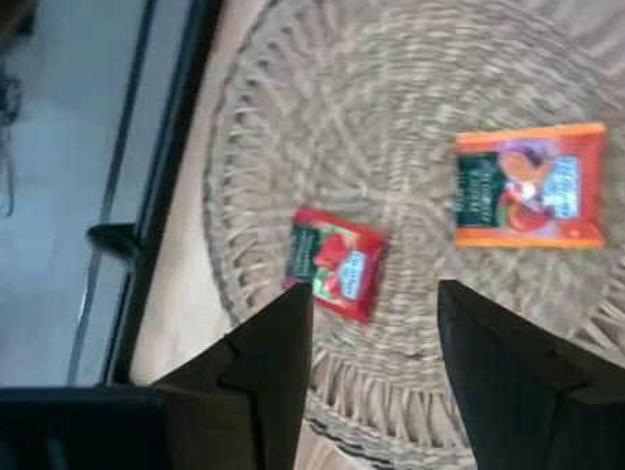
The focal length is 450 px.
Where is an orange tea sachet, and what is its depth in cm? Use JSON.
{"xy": [529, 168], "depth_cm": 24.0}
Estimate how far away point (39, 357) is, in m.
2.423
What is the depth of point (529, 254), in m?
0.245
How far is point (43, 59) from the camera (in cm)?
226.9
